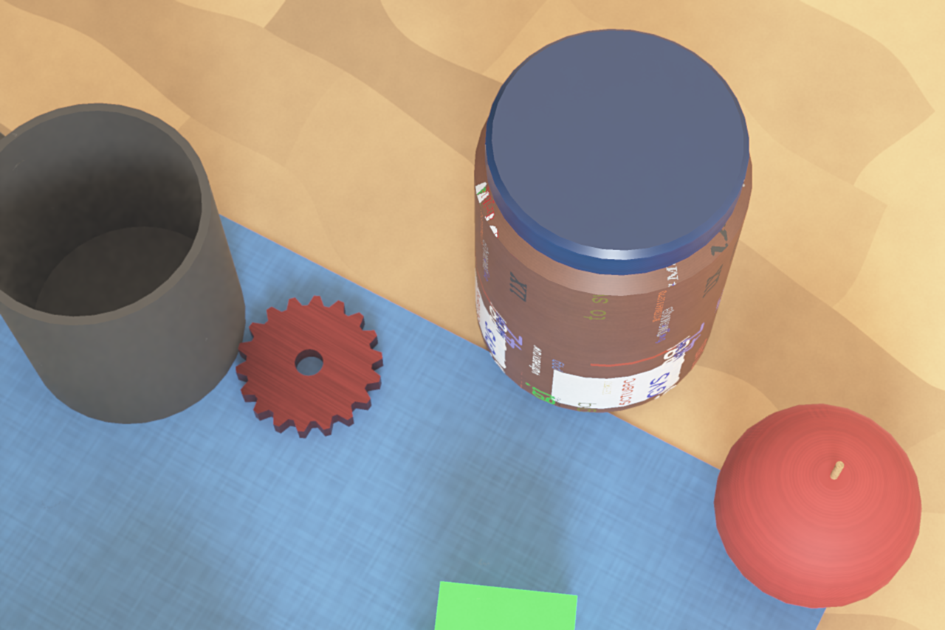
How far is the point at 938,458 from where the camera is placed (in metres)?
0.620

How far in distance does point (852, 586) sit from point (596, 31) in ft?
0.634

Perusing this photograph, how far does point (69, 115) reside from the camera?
576 millimetres

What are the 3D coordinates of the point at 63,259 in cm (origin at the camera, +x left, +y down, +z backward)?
(15.2, -2.1, -64.8)

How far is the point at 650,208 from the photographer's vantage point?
0.518m

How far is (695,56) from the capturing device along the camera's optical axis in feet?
1.768

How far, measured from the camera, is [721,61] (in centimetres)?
68.7

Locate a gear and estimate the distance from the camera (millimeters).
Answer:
[318, 389], 623 millimeters

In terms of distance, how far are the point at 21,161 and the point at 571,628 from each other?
238 mm

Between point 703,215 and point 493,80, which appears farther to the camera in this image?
point 493,80

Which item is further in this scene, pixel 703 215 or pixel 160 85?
pixel 160 85

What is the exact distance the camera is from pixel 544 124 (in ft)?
1.737

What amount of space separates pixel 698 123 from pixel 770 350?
13.5cm

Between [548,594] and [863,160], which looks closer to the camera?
[548,594]

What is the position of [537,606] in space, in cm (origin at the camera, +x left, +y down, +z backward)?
(-2.0, 9.2, -55.3)

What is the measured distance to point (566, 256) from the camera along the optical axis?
20.43 inches

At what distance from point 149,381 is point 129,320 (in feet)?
0.163

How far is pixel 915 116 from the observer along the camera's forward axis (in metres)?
0.676
